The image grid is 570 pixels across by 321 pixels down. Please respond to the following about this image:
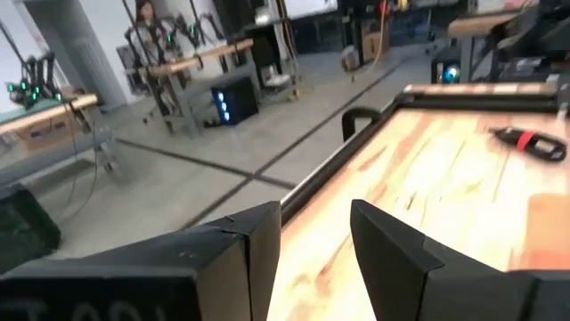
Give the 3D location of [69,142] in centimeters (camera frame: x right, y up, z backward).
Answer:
(-202.5, 19.7, -265.2)

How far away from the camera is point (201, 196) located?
2.310 m

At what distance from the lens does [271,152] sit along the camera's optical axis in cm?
274.7

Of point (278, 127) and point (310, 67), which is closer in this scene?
point (278, 127)

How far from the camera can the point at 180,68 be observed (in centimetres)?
312.5

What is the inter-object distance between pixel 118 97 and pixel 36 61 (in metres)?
2.521

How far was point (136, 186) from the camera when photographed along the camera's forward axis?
2.716 meters

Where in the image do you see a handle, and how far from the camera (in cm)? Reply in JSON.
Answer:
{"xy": [357, 116], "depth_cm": 69.1}

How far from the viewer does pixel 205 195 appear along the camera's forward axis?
90.39 inches

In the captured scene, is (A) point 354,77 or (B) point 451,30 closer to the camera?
(B) point 451,30

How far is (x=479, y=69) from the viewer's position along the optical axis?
2.036 m

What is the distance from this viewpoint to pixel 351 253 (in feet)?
1.216

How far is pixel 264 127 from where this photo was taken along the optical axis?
3.373m

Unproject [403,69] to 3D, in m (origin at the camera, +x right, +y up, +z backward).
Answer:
(1.671, 1.358, -4.136)

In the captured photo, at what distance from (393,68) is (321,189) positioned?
4.344 metres

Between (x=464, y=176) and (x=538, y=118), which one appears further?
(x=538, y=118)

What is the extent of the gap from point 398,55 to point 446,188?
16.440 ft

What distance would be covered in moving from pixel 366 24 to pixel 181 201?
399.5cm
